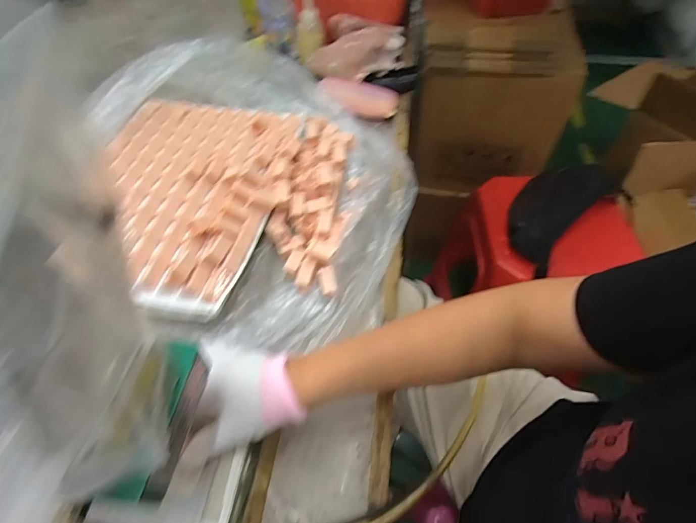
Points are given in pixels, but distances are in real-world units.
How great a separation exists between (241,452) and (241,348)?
9.1 cm

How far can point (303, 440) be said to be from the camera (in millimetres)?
398

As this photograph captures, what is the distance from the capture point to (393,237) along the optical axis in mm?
516

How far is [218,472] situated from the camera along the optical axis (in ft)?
1.098

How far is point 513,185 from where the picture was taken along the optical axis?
82.5 cm

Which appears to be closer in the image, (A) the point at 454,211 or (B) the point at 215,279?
(B) the point at 215,279

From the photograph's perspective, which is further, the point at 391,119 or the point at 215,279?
the point at 391,119

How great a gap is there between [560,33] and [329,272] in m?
0.681

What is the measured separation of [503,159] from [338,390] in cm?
79.5

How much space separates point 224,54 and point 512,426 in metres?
0.715

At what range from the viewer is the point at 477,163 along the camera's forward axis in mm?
958

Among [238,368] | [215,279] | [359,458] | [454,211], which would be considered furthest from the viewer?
[454,211]

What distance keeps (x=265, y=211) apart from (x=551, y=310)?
370 mm

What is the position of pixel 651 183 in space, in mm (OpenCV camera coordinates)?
(798, -205, 1015)

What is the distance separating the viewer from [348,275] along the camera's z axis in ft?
1.659

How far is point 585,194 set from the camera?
71.7cm

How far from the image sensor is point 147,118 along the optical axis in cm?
67.6

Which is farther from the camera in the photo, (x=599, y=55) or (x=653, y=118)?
(x=599, y=55)

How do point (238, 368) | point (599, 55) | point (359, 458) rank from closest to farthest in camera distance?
1. point (238, 368)
2. point (359, 458)
3. point (599, 55)

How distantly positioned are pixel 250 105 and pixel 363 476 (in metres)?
0.632

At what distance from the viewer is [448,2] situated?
2.991 feet

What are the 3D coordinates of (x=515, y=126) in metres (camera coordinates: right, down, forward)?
(0.377, -0.302, 0.866)

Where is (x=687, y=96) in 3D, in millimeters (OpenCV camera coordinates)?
(1002, -487, 1139)
